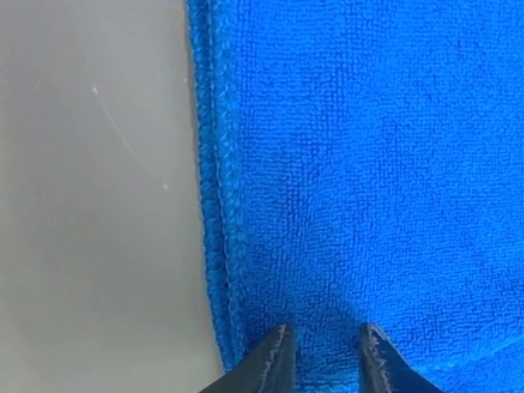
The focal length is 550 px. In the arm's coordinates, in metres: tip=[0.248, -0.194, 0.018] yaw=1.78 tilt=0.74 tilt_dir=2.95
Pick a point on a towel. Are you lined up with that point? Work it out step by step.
Towel: pixel (483, 140)
Where the gripper would land, going straight down: (319, 334)
Error right in the image ≈ 0.049 m
Error up in the image ≈ 0.052 m
Image right, in the arm's axes = (cos(yaw), sin(yaw)) = (cos(1.78), sin(1.78)) = (-0.208, 0.978)
Image up, in the arm's axes = (-sin(yaw), cos(yaw)) = (-0.978, -0.208)
Move = error right * image right + error up * image up = 0.049 * (-0.208, 0.978) + 0.052 * (-0.978, -0.208) = (-0.061, 0.037) m
Target = tip + move = (0.248, -0.194) + (-0.061, 0.037) = (0.187, -0.157) m
Length of the move = sqrt((-0.061)^2 + 0.037^2) = 0.071 m
Lined up (within 0.02 m)? 0.071 >= 0.02, so no
